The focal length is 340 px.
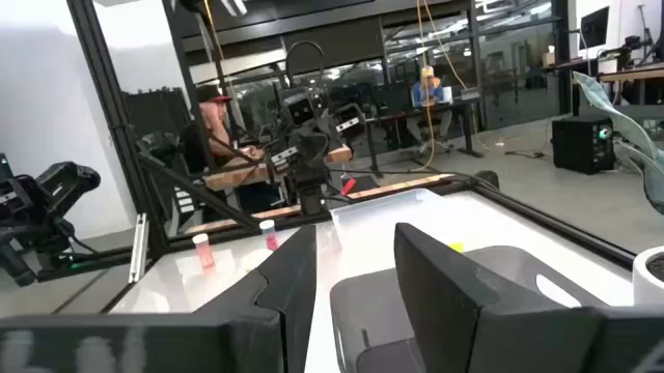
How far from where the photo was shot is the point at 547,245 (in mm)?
465

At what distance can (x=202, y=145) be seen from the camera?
1887 millimetres

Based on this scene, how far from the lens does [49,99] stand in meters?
3.060

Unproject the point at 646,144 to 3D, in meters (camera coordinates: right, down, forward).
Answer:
(0.240, -0.031, 0.253)

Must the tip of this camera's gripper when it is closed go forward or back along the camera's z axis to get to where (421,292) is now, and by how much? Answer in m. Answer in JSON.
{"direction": "back", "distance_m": 0.019}

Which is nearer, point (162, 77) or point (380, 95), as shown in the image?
point (162, 77)

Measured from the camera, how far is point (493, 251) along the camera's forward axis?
1.100 feet

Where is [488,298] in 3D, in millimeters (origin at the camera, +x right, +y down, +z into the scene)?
(30, 21, 64)

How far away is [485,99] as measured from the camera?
4.371 m

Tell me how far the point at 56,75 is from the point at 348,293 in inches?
151.36

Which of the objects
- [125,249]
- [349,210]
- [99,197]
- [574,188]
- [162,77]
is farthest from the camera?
[99,197]

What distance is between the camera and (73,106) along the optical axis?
310.6cm

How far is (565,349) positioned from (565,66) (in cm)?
435.0

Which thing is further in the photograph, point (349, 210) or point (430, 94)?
point (430, 94)

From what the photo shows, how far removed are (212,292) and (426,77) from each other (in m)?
3.722

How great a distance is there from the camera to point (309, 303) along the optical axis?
88 mm

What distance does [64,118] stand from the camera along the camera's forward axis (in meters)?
3.108

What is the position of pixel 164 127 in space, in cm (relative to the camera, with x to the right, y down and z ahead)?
(-107.7, -38.0, 220.6)

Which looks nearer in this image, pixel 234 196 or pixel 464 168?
pixel 234 196

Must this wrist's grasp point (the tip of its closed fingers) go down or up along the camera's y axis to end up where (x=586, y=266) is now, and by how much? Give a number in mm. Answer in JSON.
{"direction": "down", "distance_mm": 78}

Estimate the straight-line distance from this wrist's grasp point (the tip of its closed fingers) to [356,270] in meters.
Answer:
0.422

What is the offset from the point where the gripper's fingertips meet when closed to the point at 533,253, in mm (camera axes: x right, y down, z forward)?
(181, 45, 205)

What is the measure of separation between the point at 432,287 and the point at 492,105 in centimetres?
490.4

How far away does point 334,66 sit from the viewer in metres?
4.221

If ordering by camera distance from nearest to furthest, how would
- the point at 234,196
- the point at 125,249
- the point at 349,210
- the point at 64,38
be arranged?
the point at 349,210
the point at 125,249
the point at 234,196
the point at 64,38

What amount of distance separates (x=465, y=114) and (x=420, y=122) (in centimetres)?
60.0

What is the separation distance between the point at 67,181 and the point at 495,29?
4.791m
